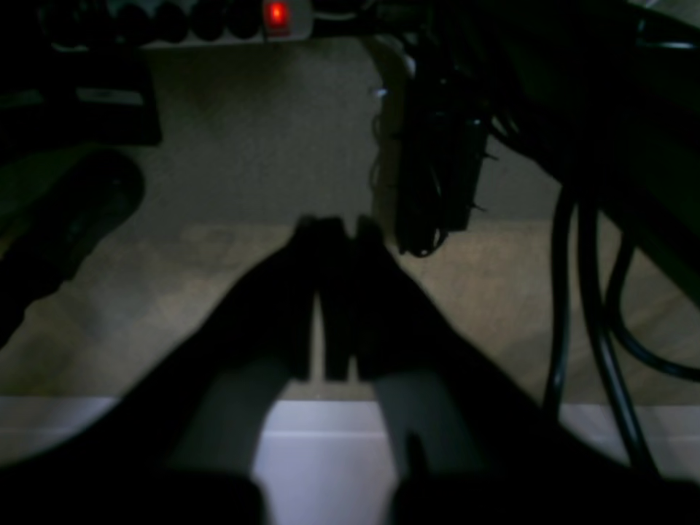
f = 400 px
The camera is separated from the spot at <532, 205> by 217 mm.
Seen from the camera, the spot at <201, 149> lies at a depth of 190 mm.
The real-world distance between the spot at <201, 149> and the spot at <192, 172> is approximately 14 mm.
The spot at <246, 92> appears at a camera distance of 174 mm.
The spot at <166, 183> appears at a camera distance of 201 mm.
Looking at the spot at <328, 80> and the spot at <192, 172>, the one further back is the spot at <192, 172>.
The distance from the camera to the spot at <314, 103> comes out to 178 mm.
